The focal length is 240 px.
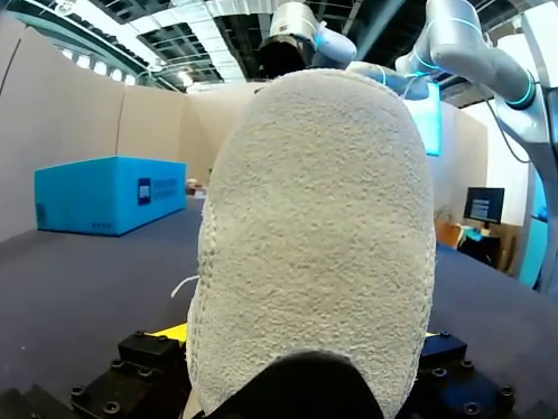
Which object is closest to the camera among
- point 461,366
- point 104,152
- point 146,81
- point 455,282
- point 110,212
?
point 461,366

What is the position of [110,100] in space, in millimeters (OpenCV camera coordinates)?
(-1665, -1117, 1715)

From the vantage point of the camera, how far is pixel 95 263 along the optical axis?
230mm

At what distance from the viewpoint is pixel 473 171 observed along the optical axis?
81.11 inches

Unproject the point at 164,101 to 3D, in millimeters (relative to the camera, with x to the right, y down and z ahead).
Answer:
(-1294, -1236, 2248)

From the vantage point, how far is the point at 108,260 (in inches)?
9.67

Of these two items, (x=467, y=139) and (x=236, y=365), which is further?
(x=467, y=139)

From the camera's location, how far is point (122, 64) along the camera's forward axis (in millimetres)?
4009

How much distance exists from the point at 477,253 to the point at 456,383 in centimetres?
247.1

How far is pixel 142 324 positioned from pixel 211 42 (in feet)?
17.77

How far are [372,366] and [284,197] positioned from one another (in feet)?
0.16

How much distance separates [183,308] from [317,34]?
54.2 centimetres

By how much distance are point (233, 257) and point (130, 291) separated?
19.1 centimetres

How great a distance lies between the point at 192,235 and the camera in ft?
1.28

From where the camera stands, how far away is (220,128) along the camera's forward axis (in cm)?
246.5

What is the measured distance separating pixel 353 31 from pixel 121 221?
5.62 m

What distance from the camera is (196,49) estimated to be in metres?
4.45

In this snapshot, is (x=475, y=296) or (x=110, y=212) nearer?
(x=475, y=296)

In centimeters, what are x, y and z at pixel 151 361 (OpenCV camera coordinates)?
(-4.4, 4.9, 5.9)

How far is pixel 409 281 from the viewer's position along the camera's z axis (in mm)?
50

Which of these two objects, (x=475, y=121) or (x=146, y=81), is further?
(x=146, y=81)

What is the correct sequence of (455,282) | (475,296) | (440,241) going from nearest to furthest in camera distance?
1. (475,296)
2. (455,282)
3. (440,241)

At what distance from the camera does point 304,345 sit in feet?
0.15
